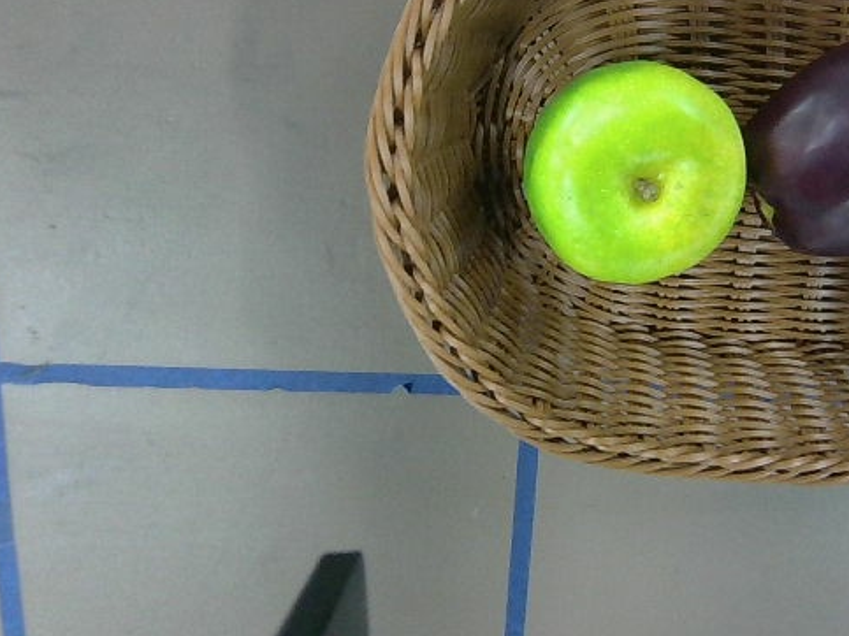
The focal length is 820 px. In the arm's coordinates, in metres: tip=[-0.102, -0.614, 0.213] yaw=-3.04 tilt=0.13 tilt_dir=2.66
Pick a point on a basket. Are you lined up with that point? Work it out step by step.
Basket: at (420, 253)
Going straight down, the gripper lands at: (530, 334)
Gap right in the image ≈ -0.040 m
Gap up in the image ≈ 0.041 m
Image right, in the arm's axes = (cos(yaw), sin(yaw)) = (cos(-3.04), sin(-3.04)) = (-0.995, -0.101)
Image up, in the arm's axes = (-sin(yaw), cos(yaw)) = (0.101, -0.995)
Move = gap right × image right + gap up × image up = -0.040 × (-0.995, -0.101) + 0.041 × (0.101, -0.995) = (0.044, -0.037) m
Goal = tip + move = (-0.102, -0.614) + (0.044, -0.037) = (-0.058, -0.651) m
Length of the move = √(0.044² + (-0.037)²) = 0.057 m
Lined up (within 0.02 m)? 0.057 ≥ 0.02, so no
